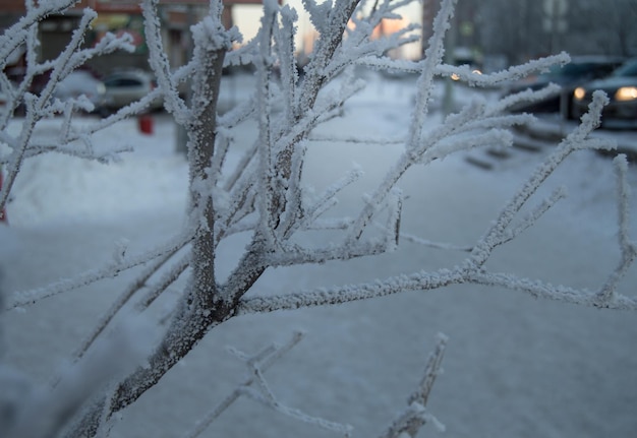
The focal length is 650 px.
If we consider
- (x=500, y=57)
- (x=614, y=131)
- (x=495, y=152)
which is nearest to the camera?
(x=614, y=131)

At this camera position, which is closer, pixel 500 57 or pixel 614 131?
pixel 614 131

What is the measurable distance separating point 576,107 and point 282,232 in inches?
512

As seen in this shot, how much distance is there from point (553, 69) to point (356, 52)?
15973 millimetres

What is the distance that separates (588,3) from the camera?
104ft

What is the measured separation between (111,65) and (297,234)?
34248mm

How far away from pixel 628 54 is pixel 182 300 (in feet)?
95.6

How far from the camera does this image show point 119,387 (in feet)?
4.62

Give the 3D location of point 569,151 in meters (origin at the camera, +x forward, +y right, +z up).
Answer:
(1.38, 0.53, 0.14)

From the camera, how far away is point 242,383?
2293 millimetres

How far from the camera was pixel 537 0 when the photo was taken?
35.3m

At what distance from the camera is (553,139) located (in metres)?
13.0

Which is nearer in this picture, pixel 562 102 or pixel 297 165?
pixel 297 165

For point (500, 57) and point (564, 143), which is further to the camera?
point (500, 57)

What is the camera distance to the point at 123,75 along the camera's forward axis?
2569cm

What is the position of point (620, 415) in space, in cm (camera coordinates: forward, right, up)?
(419, 193, -126)

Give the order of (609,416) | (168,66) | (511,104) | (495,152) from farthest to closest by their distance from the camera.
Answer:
1. (495,152)
2. (609,416)
3. (511,104)
4. (168,66)

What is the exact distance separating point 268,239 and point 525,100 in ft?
2.53

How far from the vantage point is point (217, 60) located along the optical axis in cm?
104

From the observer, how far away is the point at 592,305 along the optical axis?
139 cm

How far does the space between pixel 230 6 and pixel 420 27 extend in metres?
5.46

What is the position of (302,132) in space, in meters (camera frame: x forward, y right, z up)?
(1.39, -0.03, 0.18)

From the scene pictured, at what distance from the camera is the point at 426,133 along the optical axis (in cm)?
132
